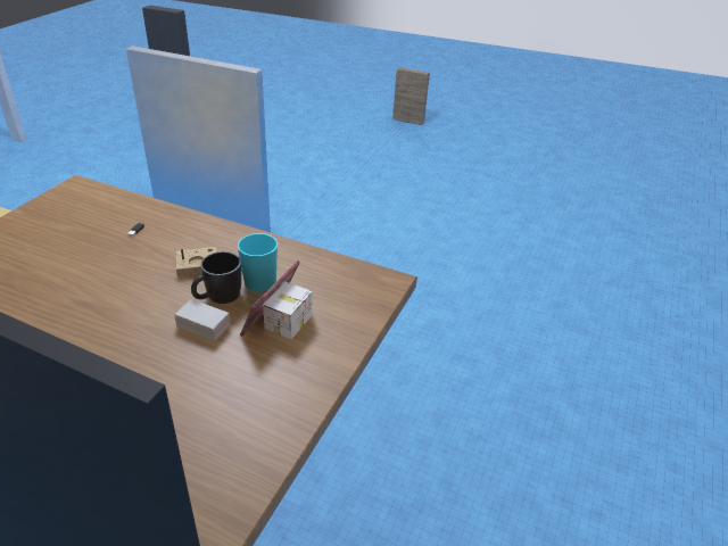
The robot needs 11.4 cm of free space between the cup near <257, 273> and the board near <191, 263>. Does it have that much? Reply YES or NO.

NO

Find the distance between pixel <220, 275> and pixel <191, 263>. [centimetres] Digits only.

14.6

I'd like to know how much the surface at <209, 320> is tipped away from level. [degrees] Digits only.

1

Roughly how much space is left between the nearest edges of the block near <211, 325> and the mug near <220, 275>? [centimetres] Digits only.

0.7

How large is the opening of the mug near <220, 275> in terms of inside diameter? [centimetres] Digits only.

6.5

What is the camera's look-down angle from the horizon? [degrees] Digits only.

37

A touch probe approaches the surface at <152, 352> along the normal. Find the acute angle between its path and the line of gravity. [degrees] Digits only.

0

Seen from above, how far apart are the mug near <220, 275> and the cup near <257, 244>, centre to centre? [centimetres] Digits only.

7.2

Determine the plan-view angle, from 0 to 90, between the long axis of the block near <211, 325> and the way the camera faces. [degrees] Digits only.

68

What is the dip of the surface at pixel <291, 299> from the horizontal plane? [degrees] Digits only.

0

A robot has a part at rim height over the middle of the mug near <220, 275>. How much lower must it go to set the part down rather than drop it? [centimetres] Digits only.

6.5

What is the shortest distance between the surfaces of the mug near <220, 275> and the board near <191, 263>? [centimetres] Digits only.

3.4

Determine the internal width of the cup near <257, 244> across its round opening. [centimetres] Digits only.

6.7

